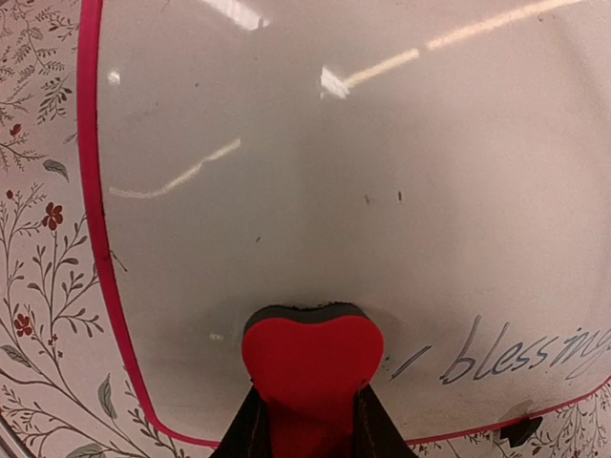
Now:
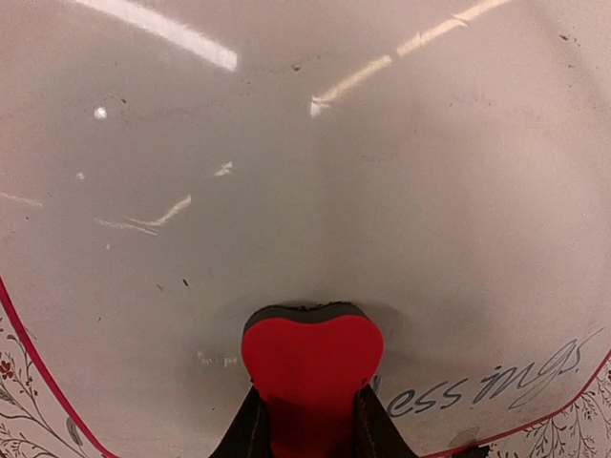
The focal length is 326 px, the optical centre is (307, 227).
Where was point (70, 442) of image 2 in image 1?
[100, 414]
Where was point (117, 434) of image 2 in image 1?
[192, 404]
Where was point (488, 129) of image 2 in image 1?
out of view
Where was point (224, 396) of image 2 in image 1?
hidden
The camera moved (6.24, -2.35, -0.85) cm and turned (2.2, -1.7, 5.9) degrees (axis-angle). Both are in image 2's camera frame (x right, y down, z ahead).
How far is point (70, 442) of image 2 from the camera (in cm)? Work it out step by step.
Same point in image 1: (100, 414)
Lens distortion: too large to triangulate
Depth ≈ 15.5 cm
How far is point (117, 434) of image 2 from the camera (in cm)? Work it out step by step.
Same point in image 1: (192, 404)
Lens distortion: too large to triangulate
Depth ≈ 12.7 cm
